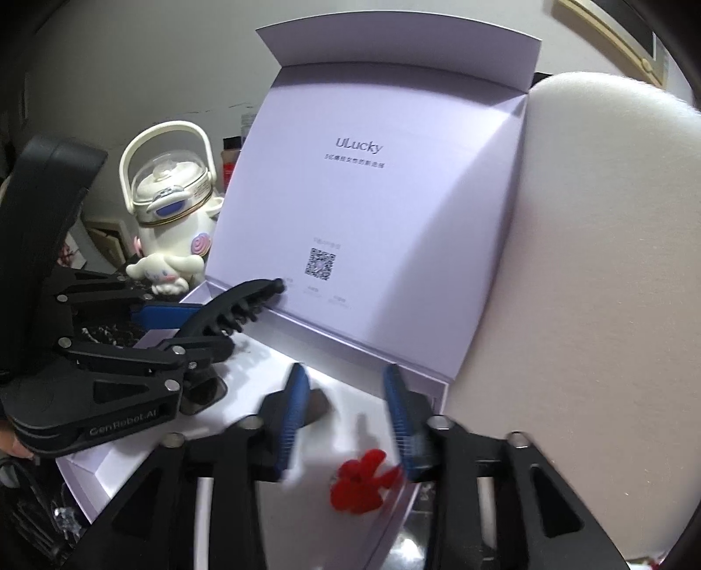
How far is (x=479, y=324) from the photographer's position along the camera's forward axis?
15.4cm

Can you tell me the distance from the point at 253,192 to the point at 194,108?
1.265ft

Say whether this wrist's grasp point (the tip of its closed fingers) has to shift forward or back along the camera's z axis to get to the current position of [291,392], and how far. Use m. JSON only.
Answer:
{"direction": "back", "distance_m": 0.035}

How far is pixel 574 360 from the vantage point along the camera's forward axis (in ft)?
0.252

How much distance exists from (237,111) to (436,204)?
408mm

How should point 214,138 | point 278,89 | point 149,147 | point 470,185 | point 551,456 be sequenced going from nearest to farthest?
point 551,456
point 470,185
point 278,89
point 214,138
point 149,147

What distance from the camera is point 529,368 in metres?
0.103

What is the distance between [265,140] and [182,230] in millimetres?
104

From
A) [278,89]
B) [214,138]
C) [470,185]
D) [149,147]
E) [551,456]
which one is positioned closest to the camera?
[551,456]

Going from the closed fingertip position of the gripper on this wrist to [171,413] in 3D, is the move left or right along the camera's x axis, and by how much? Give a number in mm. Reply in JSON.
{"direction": "left", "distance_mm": 74}

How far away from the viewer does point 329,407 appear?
0.204 m

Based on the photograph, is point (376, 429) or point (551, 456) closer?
point (551, 456)

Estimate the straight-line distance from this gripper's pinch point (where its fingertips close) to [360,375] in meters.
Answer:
0.075

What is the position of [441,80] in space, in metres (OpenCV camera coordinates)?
(0.072, -0.164, 0.143)

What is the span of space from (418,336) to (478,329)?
39 millimetres

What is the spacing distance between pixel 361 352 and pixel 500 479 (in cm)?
13.0

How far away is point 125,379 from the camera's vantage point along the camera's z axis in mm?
78

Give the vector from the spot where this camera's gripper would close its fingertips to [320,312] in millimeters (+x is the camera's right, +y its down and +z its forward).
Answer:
(-18, -27, 59)

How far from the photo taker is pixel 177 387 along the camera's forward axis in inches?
3.77

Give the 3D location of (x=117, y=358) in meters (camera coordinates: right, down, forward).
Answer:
(-0.098, 0.025, 0.083)

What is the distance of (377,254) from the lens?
0.171 meters

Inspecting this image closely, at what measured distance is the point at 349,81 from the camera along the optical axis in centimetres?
16.7

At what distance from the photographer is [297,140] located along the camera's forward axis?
0.184 meters

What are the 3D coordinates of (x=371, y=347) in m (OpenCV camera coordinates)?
(0.018, 0.032, 0.179)

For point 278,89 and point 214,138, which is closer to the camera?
point 278,89

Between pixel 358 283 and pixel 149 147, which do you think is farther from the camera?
pixel 149 147

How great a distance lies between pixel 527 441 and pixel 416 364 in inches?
4.24
